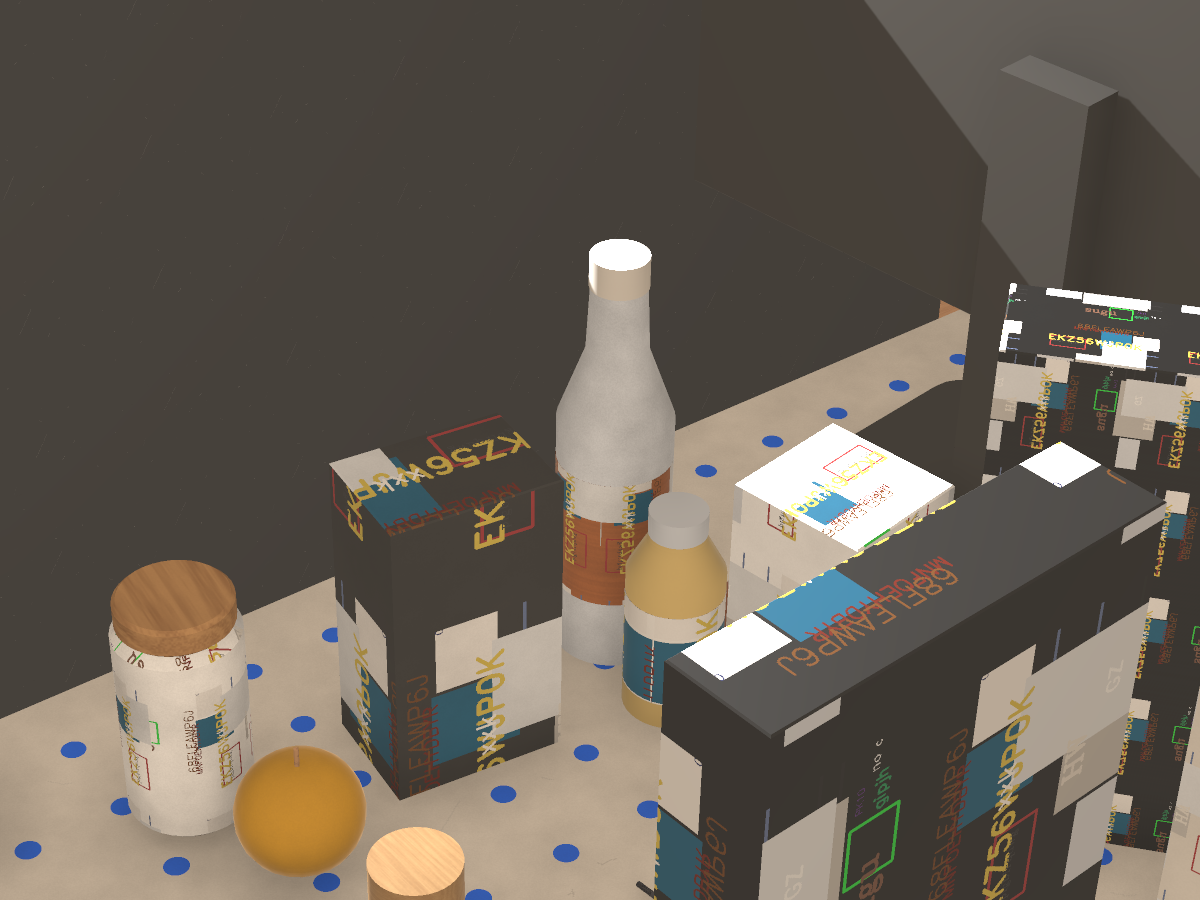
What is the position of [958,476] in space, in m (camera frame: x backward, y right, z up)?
(-1.417, 0.201, -0.015)

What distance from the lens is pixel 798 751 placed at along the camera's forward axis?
83.9cm

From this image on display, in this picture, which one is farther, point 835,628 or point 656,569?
point 656,569

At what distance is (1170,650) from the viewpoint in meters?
1.147

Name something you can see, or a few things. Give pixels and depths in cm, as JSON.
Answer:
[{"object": "bottle", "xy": [610, 450], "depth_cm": 124.5}, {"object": "jar", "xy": [181, 695], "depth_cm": 115.4}]

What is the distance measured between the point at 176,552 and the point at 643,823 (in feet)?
1.448

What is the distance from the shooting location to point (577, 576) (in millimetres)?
1297

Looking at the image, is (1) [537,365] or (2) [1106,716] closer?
(2) [1106,716]

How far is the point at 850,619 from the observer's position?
34.43 inches

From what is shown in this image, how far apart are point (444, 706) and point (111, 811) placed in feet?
0.558

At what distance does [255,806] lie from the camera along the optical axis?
1.161m

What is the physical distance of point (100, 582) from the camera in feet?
4.982

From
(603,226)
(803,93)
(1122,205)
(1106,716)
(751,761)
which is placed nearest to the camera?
(751,761)

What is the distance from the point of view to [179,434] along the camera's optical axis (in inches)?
59.14

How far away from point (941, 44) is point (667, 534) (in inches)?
12.36

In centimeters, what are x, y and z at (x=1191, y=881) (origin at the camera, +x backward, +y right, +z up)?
(-93.8, 21.9, -16.0)

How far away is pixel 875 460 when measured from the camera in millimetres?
1150

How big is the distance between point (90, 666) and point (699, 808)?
0.757 meters
